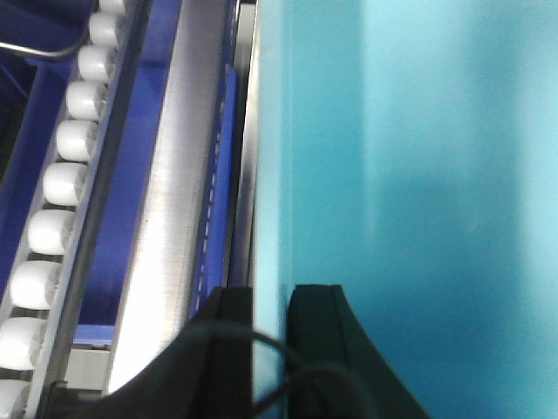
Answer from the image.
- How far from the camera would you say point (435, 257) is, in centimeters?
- I'd estimate 19.6 cm.
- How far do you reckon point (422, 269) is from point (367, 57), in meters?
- ~0.102 m
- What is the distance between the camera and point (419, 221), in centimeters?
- The depth is 19.9 cm.
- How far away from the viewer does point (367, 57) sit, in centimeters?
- Around 20.7 cm.
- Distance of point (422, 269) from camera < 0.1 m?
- no
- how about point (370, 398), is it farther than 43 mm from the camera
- yes
